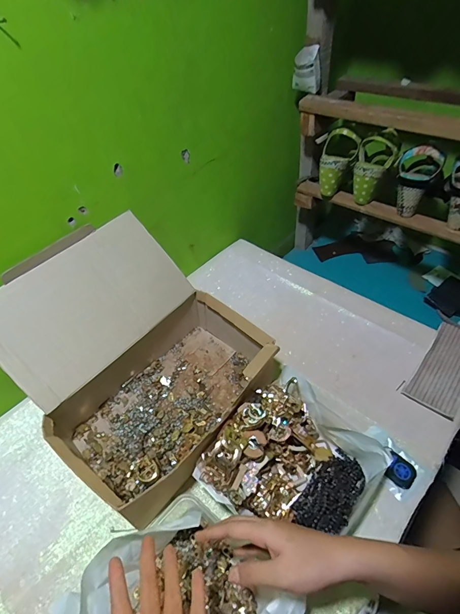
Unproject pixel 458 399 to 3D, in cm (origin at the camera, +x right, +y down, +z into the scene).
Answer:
(37.2, 15.0, 57.9)

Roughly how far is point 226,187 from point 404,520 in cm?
70.6

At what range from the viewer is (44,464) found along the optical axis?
0.563m

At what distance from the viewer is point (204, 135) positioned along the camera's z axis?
0.709m

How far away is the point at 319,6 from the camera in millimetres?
703

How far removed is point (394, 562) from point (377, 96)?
877 mm

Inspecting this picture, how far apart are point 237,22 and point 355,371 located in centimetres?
66.5

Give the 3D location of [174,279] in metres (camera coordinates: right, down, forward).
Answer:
(-0.099, -0.049, 0.640)

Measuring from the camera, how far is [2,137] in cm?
45.2

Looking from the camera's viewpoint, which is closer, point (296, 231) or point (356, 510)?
point (356, 510)

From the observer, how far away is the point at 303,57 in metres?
0.746

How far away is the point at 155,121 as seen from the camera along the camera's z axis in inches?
24.09

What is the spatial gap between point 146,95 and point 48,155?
197 mm

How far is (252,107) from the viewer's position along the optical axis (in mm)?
755

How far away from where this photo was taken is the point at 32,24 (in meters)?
0.419

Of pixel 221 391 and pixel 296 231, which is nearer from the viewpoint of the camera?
pixel 221 391

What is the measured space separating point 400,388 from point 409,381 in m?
0.021

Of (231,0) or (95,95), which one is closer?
(95,95)

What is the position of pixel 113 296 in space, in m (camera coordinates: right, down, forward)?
(-0.198, -0.018, 0.602)

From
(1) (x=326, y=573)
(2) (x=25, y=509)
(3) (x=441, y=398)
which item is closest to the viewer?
(1) (x=326, y=573)

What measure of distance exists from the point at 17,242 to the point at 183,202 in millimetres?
336

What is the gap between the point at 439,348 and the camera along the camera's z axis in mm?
644

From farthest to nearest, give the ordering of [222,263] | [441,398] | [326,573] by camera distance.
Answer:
[222,263] > [441,398] > [326,573]
